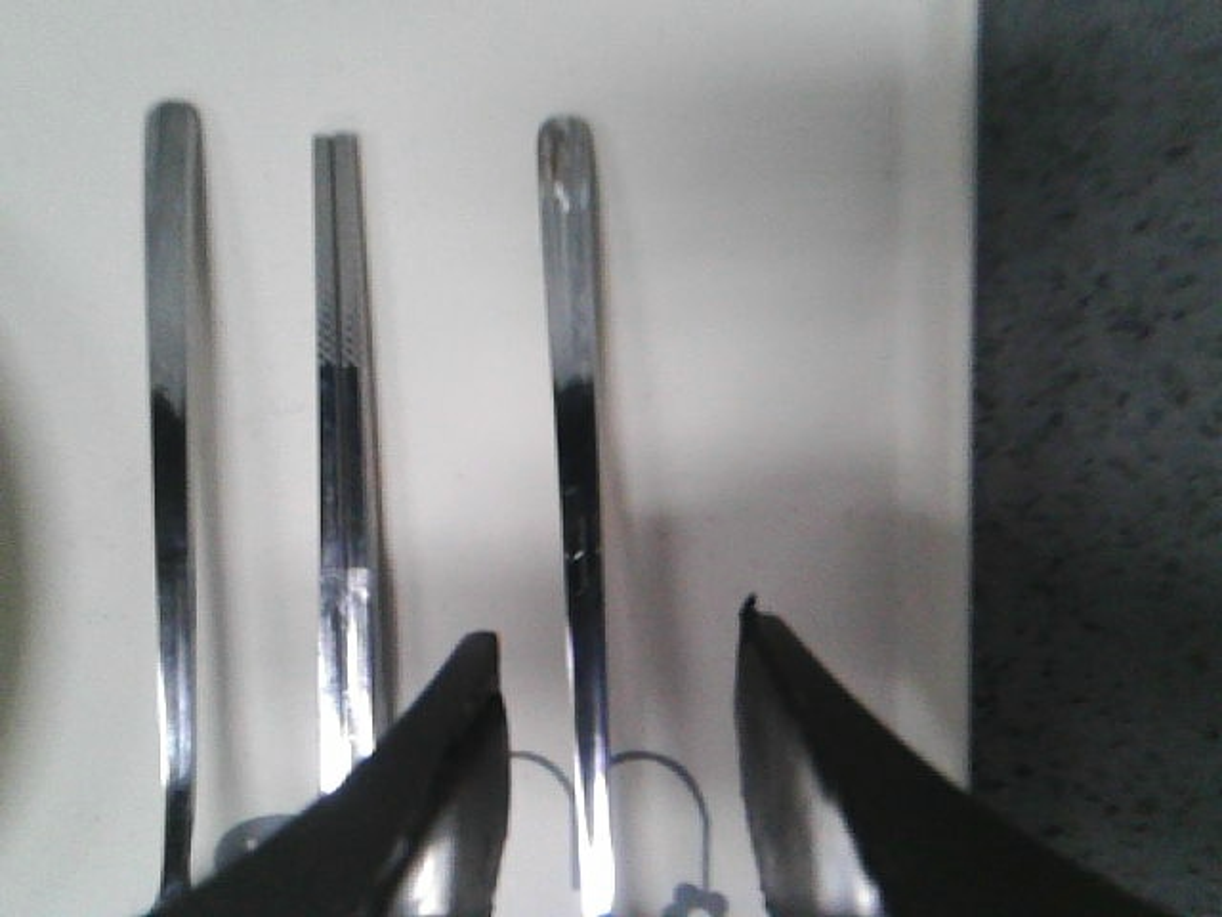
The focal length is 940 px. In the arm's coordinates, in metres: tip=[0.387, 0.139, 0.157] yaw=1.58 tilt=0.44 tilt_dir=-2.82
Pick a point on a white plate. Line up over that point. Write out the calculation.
White plate: pixel (787, 142)
Where the gripper would land: (665, 638)
Offset right in the picture ≈ 0.023 m
Offset up in the picture ≈ 0.084 m
Picture right, in the arm's axes = (cos(yaw), sin(yaw)) = (cos(1.58), sin(1.58)) = (-0.009, 1.000)
Picture up, in the arm's axes = (-sin(yaw), cos(yaw)) = (-1.000, -0.009)
Move = offset right * picture right + offset up * picture up = 0.023 * (-0.009, 1.000) + 0.084 * (-1.000, -0.009) = (-0.084, 0.022) m
Target = tip + move = (0.387, 0.139) + (-0.084, 0.022) = (0.303, 0.161) m
Length of the move = sqrt((-0.084)^2 + 0.022^2) = 0.087 m
Lined up already (within 0.02 m)? 0.087 >= 0.02, so no
